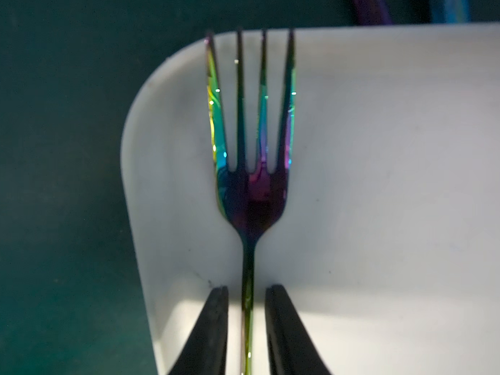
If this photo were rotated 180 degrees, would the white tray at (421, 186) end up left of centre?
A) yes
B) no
A)
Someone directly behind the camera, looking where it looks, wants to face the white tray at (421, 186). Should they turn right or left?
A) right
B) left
A)
